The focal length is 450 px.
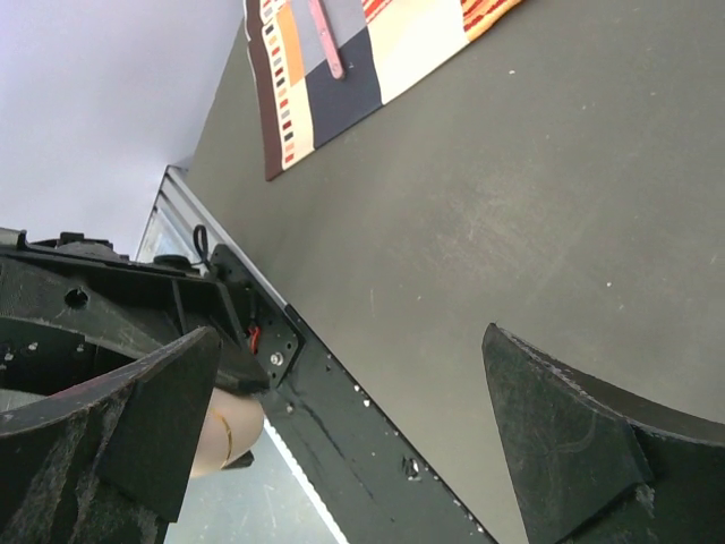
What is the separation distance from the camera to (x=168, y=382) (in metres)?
0.108

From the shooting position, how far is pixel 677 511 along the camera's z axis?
0.060m

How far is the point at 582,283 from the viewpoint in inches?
11.25

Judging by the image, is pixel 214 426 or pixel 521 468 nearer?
pixel 521 468

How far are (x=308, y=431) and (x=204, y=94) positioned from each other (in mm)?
500

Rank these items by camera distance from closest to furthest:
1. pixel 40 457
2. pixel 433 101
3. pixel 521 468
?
pixel 40 457
pixel 521 468
pixel 433 101

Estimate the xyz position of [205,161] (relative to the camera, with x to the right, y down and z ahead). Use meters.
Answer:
(-0.218, -0.159, 0.616)

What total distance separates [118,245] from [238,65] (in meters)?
0.346

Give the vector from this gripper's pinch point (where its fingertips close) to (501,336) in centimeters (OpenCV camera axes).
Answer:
(4.5, -0.2, -1.7)

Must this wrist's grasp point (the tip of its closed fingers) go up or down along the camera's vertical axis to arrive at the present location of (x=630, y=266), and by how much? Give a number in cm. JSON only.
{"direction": "up", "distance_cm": 2.6}

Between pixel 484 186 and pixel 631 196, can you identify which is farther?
pixel 484 186

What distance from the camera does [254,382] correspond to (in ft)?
0.520

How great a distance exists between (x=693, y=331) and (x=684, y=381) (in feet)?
0.094

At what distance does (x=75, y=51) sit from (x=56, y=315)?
0.511 m

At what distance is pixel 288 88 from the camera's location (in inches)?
19.57

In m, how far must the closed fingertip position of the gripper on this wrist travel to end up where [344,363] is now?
0.278

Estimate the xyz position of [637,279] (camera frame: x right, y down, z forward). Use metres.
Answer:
(0.166, 0.002, 0.266)

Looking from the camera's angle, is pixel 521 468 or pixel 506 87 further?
pixel 506 87

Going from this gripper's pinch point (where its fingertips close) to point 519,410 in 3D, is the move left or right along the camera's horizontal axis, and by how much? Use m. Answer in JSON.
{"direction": "right", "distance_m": 0.045}

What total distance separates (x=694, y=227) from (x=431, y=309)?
0.182 meters

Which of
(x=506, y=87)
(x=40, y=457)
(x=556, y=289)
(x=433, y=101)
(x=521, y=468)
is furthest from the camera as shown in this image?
(x=433, y=101)

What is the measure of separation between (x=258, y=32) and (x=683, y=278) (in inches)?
20.41

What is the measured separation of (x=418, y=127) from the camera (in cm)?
37.8

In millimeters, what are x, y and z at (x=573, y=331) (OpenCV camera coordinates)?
(138, 36, 288)

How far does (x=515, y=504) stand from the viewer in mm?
306

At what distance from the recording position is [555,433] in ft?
0.312

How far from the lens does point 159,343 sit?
166 mm
